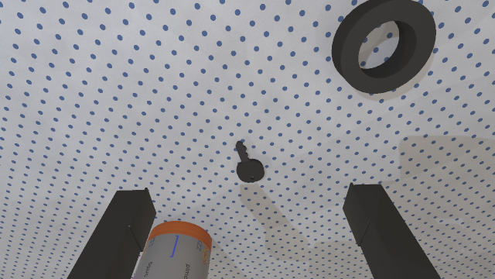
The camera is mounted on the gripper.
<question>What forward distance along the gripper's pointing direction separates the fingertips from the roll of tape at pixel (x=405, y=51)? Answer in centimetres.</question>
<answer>~7.3 cm</answer>
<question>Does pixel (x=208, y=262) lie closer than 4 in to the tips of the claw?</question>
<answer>no</answer>
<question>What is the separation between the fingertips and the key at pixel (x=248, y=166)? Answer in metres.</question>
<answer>~0.094 m</answer>
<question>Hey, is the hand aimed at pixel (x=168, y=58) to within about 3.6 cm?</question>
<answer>no</answer>
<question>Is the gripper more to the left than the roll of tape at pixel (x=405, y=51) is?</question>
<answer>yes</answer>
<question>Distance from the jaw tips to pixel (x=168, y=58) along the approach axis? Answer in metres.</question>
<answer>~0.086 m</answer>
